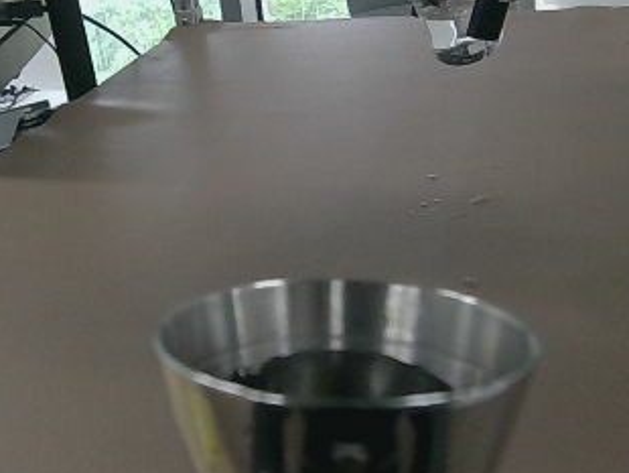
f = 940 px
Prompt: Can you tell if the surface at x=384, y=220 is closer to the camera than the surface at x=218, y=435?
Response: no

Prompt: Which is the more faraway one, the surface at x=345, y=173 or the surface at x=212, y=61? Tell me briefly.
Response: Probably the surface at x=212, y=61.

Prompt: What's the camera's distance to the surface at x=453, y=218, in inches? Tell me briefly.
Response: 28.8 in, roughly.

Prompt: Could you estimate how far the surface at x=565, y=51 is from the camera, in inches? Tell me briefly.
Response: I'd estimate 43.2 in.

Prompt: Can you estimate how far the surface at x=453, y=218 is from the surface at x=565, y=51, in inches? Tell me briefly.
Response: 17.9 in or so.

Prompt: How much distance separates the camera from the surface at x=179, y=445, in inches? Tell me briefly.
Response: Roughly 20.3 in.

